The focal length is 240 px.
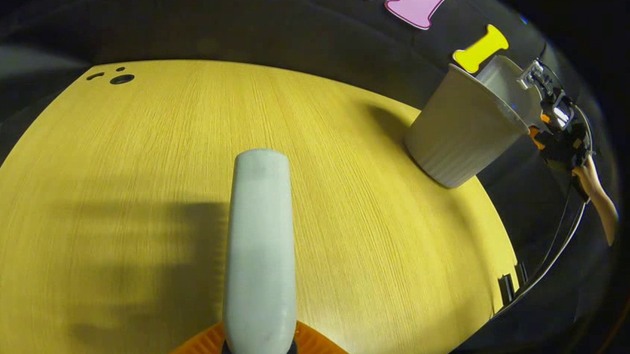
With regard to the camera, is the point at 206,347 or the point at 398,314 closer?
the point at 206,347

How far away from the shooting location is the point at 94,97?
264mm

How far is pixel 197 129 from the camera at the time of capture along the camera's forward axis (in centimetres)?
29.2

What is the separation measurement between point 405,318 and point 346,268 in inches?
4.30

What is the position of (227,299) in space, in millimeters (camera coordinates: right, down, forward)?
(-40, 67, 95)

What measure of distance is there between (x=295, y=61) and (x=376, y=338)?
0.601 m

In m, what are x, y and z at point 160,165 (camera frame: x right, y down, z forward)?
(-0.174, -0.022, 0.231)

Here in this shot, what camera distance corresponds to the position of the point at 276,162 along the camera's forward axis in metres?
0.154

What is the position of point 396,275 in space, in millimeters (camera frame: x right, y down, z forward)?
(108, 130, 261)

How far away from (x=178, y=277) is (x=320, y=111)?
15.27 inches

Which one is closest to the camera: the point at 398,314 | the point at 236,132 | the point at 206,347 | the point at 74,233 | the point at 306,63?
the point at 206,347

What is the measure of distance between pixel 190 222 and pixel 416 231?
11.98 inches

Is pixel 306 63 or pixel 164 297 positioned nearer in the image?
pixel 164 297

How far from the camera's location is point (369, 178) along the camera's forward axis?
0.360 m

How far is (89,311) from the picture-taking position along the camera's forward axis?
9.8 centimetres

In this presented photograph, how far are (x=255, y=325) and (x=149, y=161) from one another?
0.242 metres

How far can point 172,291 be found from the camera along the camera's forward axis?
15.1cm

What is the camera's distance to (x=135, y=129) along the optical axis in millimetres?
251

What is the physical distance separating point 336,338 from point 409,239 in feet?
0.614

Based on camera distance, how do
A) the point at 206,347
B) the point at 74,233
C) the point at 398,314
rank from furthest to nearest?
1. the point at 398,314
2. the point at 74,233
3. the point at 206,347

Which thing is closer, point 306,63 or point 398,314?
point 398,314

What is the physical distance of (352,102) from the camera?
0.530 meters

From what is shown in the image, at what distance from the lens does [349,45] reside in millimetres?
477
